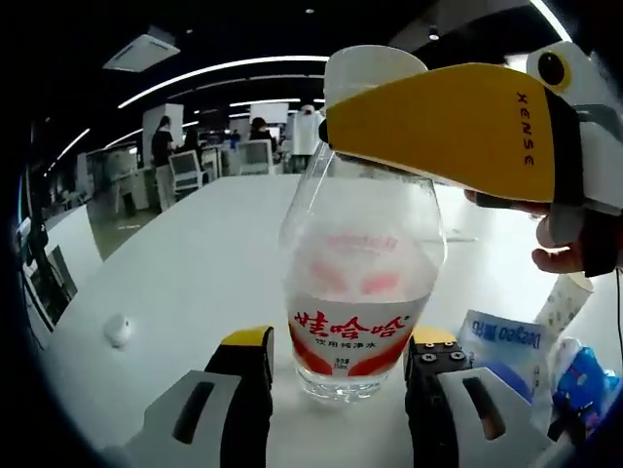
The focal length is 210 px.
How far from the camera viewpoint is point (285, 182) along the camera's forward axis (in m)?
0.689

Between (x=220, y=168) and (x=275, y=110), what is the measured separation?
1.314 m

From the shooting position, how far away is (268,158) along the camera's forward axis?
2236mm

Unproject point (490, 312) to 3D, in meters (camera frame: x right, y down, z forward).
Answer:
(0.189, 0.086, 0.181)

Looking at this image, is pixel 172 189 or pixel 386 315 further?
pixel 172 189

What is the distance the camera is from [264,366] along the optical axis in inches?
2.84

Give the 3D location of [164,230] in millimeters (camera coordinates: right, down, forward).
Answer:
(-343, -19, 321)

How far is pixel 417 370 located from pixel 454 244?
33.7 cm

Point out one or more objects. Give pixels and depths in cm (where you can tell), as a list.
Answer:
- clear water bottle [359, 282]
- white table [195, 262]: 24.2 cm
- loose white cap [119, 329]

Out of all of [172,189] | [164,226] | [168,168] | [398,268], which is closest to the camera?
[398,268]

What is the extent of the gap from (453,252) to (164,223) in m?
0.587

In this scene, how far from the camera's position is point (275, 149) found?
231.6 centimetres

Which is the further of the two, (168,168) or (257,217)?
(168,168)

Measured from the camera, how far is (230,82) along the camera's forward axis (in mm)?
3500

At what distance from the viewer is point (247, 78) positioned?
11.629ft

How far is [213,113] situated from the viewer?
2519mm

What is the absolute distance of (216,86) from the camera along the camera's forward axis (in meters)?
3.477

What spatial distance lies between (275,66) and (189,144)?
2994 millimetres
